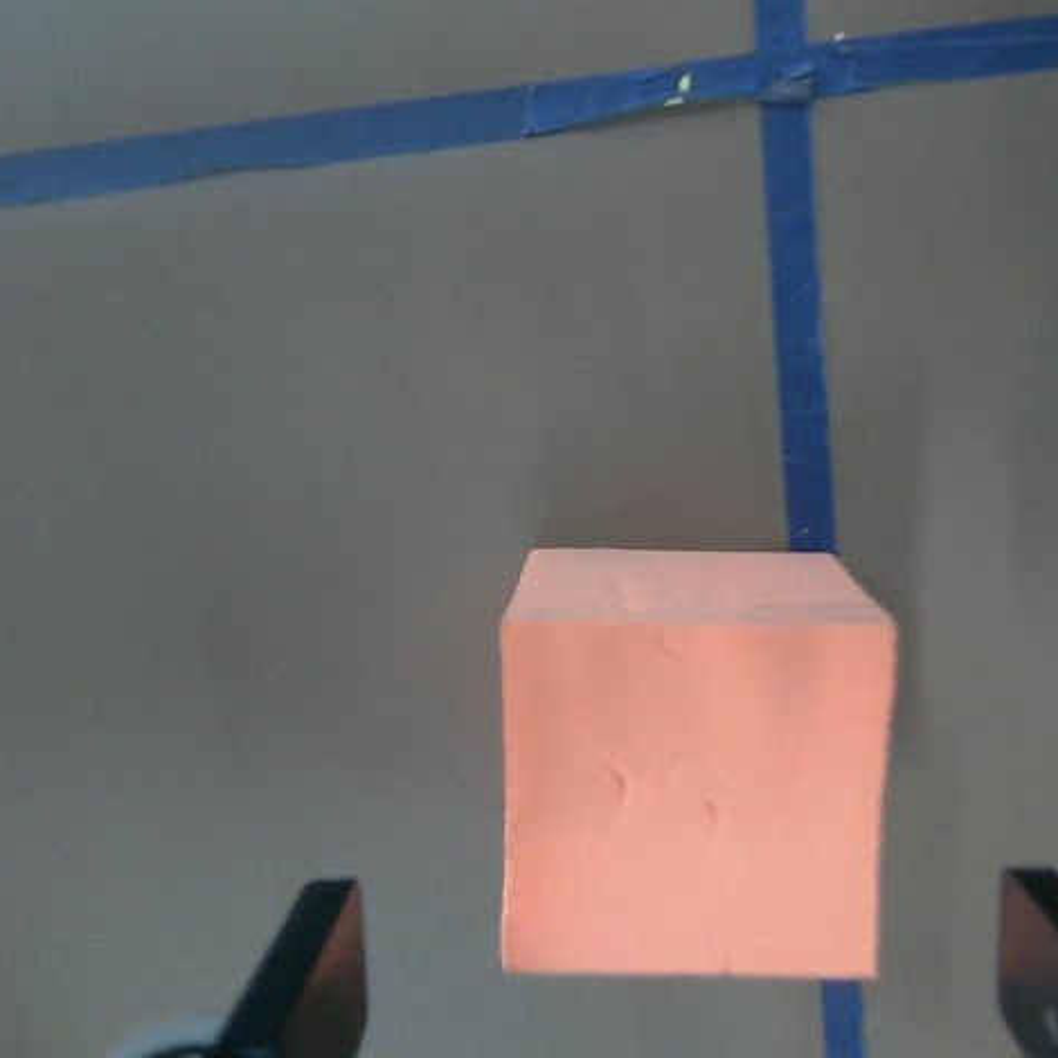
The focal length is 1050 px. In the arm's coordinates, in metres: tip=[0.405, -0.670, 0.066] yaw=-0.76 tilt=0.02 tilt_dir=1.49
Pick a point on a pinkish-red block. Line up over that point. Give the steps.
Pinkish-red block: pixel (698, 696)
Spot straight below the gripper: (673, 882)
Error right in the picture ≈ 0.004 m
Error up in the picture ≈ 0.030 m
Picture right, in the arm's axes = (cos(yaw), sin(yaw)) = (cos(-0.76), sin(-0.76)) = (0.725, -0.689)
Picture up, in the arm's axes = (-sin(yaw), cos(yaw)) = (0.689, 0.725)
Move = error right × picture right + error up × picture up = 0.004 × (0.725, -0.689) + 0.030 × (0.689, 0.725) = (0.024, 0.019) m
Goal = tip + move = (0.405, -0.670) + (0.024, 0.019) = (0.429, -0.651) m
Distance to move = √(0.024² + 0.019²) = 0.031 m
Lined up to begin with (within 0.02 m)? 0.031 ≥ 0.02, so no
